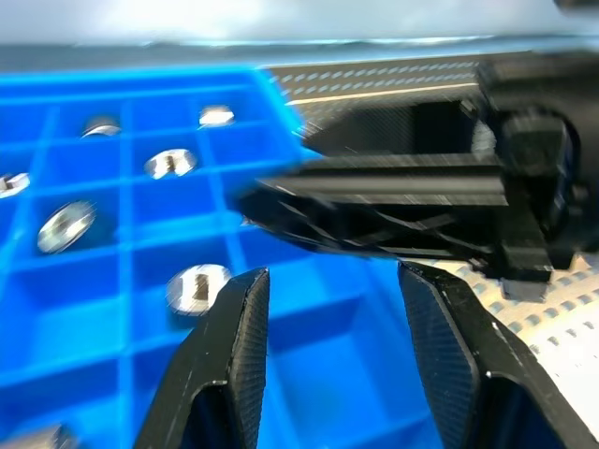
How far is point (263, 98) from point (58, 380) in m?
0.20

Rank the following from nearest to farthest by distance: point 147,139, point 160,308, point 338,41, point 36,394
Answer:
point 36,394 → point 160,308 → point 147,139 → point 338,41

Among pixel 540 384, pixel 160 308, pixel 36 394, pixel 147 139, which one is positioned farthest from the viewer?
pixel 147 139

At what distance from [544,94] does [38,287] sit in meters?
0.21

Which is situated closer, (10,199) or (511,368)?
(511,368)

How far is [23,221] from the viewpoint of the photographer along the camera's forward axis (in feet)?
0.60

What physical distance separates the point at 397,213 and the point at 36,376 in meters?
0.14

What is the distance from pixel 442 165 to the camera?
96 millimetres

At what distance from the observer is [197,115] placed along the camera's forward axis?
27.5 cm

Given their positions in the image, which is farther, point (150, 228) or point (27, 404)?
point (150, 228)

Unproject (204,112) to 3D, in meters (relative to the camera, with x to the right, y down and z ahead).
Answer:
(-0.072, -0.087, 0.277)

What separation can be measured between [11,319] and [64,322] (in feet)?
0.07

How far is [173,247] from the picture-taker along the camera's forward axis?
183mm

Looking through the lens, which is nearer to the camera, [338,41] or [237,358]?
[237,358]

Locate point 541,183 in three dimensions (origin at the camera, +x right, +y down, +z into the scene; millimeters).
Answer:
(61, -11, 91)

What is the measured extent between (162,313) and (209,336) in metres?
0.12

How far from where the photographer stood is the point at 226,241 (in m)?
0.19

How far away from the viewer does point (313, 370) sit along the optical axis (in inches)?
6.70

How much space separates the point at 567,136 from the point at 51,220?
8.80 inches

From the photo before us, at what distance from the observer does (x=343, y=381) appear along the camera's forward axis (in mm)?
168

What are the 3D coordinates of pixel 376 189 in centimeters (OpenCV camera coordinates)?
(2.0, -1.0, 9.4)

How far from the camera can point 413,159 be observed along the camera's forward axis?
98 millimetres

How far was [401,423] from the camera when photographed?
0.12 meters
